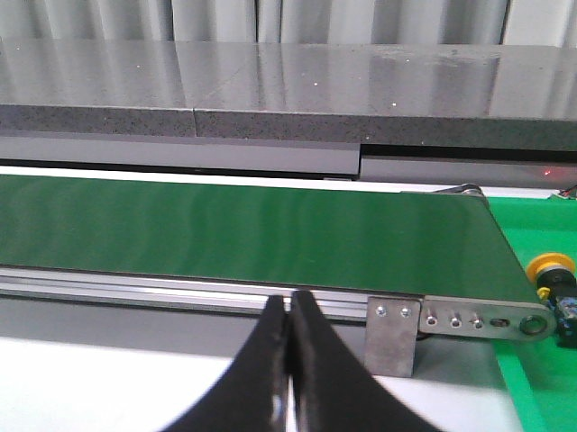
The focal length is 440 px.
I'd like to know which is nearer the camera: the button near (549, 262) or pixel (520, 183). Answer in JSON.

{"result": "button near (549, 262)"}

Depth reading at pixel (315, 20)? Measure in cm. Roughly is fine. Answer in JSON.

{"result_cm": 114}

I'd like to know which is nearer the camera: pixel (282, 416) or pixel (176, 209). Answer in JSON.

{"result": "pixel (282, 416)"}

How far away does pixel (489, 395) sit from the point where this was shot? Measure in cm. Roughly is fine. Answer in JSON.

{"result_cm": 30}

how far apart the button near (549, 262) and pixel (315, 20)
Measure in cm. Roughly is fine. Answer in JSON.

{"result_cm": 93}

